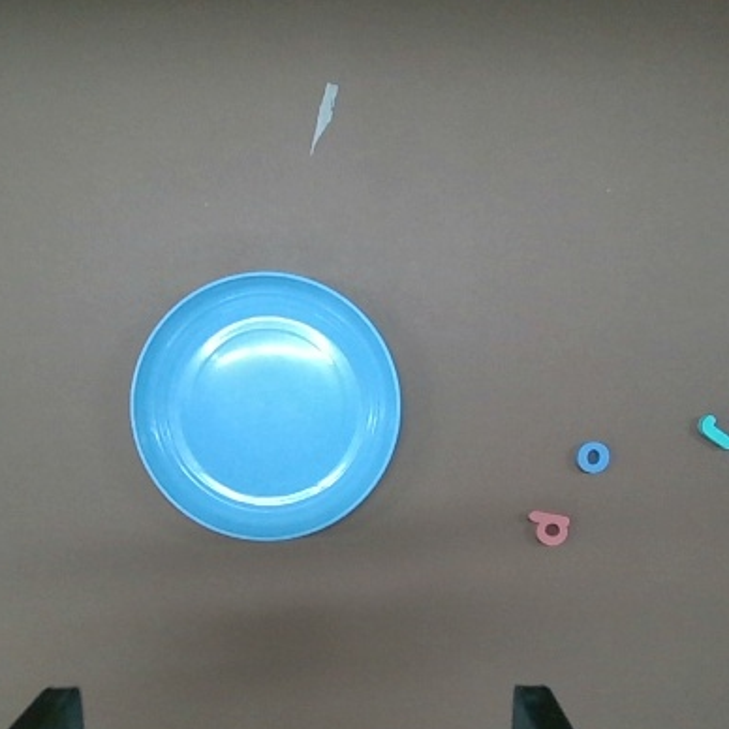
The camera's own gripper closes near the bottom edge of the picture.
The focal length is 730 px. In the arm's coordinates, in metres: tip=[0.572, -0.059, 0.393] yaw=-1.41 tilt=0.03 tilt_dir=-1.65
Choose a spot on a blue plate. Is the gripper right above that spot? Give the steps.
Blue plate: at (267, 380)
Spot straight below the gripper: (318, 460)
Gap right in the picture: about -0.037 m
Gap up in the picture: about 0.062 m
Picture right, in the arm's axes = (cos(yaw), sin(yaw)) = (cos(-1.41), sin(-1.41)) = (0.160, -0.987)
Picture up, in the arm's axes = (-sin(yaw), cos(yaw)) = (0.987, 0.160)
Move = gap right * picture right + gap up * picture up = -0.037 * (0.160, -0.987) + 0.062 * (0.987, 0.160) = (0.055, 0.046) m
New position = tip + move = (0.572, -0.059) + (0.055, 0.046) = (0.627, -0.013) m
Length of the move = sqrt(0.055^2 + 0.046^2) = 0.072 m
Lined up (within 0.02 m)? 0.072 >= 0.02, so no
